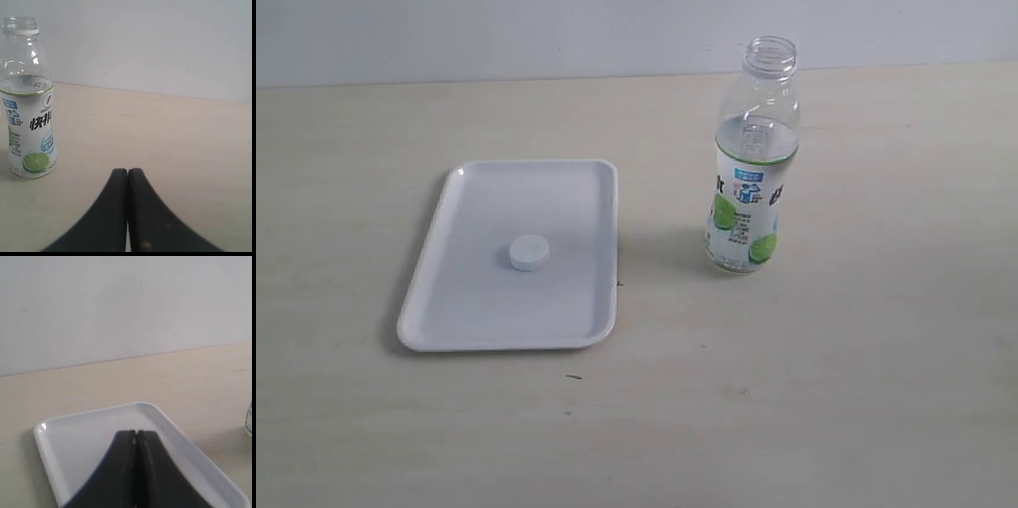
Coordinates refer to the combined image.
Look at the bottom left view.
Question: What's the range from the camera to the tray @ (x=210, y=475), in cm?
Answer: Approx. 44 cm

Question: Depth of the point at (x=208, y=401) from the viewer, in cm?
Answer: Approx. 62 cm

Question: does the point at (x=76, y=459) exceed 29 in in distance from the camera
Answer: No

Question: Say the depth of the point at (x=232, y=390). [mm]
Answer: Approx. 659 mm

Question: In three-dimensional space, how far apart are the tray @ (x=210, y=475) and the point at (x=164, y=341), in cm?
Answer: Approx. 41 cm

